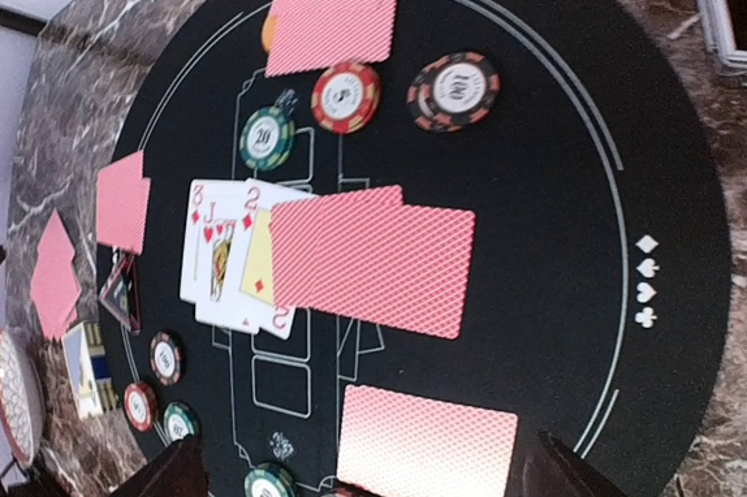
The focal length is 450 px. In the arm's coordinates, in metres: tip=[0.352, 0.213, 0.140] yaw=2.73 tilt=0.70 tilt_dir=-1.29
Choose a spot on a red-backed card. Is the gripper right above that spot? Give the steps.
Red-backed card: at (435, 456)
Where the gripper would land: (490, 366)
Offset right in the image ≈ -0.028 m
Offset up in the image ≈ -0.051 m
Image right, in the arm's axes = (cos(yaw), sin(yaw)) = (cos(2.73), sin(2.73)) = (-0.916, 0.400)
Image up, in the arm's axes = (-sin(yaw), cos(yaw)) = (-0.400, -0.916)
Move = offset right × image right + offset up × image up = -0.028 × (-0.916, 0.400) + (-0.051) × (-0.400, -0.916) = (0.046, 0.036) m
Target = tip + move = (0.352, 0.213) + (0.046, 0.036) = (0.398, 0.249) m
Length of the move = √(0.046² + 0.036²) = 0.058 m
Lined up (within 0.02 m)? 0.058 ≥ 0.02, so no
